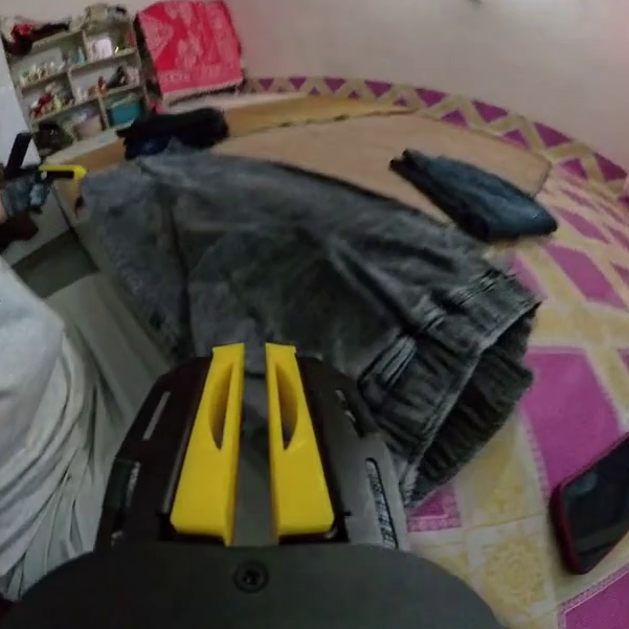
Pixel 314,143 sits 38 inches from the camera.
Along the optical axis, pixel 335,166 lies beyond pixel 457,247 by 14 inches.
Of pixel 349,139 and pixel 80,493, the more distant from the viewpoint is pixel 349,139.
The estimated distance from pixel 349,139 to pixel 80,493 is 52 inches.
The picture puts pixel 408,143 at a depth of 42 inches.
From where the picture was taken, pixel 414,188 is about 28 inches away.
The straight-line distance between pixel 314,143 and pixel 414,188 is 19 inches.
